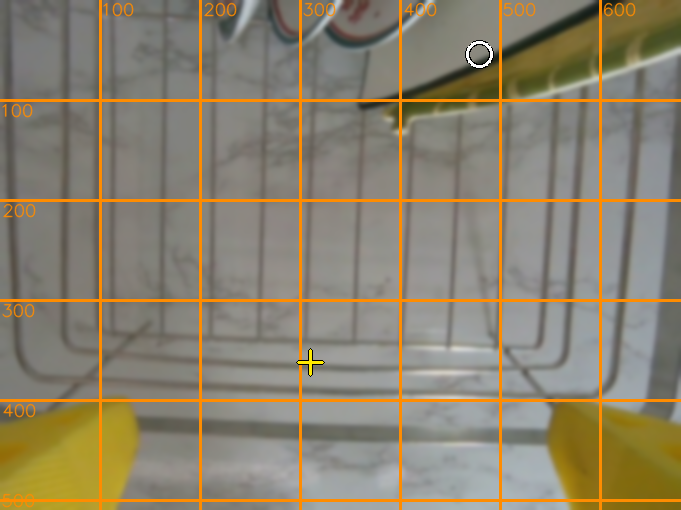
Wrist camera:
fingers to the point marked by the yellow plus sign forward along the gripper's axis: 16.2 cm
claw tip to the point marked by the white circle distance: 15.4 cm
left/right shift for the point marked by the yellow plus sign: 2.3 cm left
